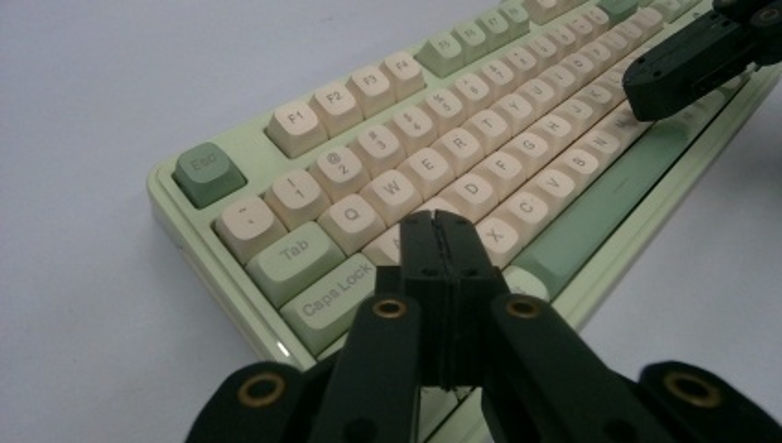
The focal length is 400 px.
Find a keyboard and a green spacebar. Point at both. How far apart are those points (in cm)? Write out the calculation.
Keyboard: at (482, 128), depth ~ 17.0 cm
Green spacebar: at (557, 253), depth ~ 14.1 cm
Difference across the image ~ 5.5 cm
Depth difference = 17.0 - 14.1 = 2.9 cm
Total distance = sqrt(difference across the image**2 + depth difference**2) = sqrt(5.5**2 + 2.9**2) = 6.2 cm
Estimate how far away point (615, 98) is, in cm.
19.7
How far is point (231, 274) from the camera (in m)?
0.126
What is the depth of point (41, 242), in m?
0.157
